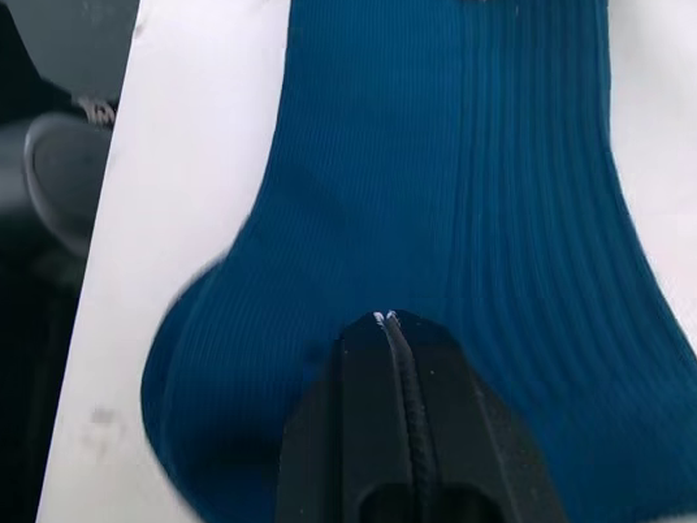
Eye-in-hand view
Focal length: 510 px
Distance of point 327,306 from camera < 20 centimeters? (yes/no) yes
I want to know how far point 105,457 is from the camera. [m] ~0.091 meters
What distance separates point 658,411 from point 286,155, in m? ~0.086 meters
